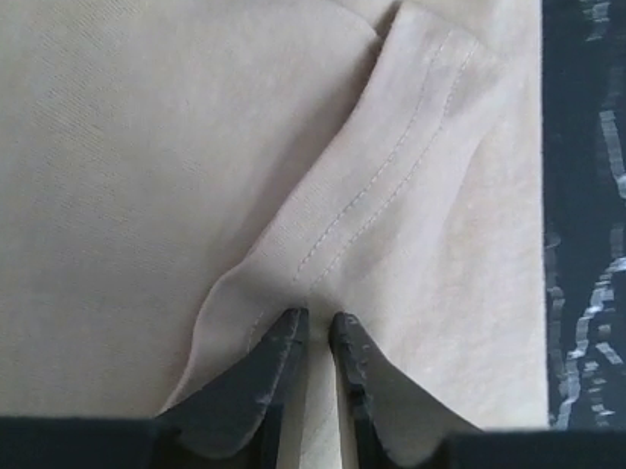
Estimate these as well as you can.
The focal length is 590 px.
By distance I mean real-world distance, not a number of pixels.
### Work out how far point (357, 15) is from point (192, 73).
Around 1.8 inches, point to point.

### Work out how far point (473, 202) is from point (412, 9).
Around 2.3 inches, point to point.

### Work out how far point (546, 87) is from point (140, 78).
Around 5.1 inches, point to point.

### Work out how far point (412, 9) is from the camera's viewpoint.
Close to 6.1 inches.

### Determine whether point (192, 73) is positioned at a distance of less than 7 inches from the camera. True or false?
true

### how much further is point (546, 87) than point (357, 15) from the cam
It's 1.6 inches farther away.

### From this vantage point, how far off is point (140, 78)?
Somewhere near 5.0 inches.

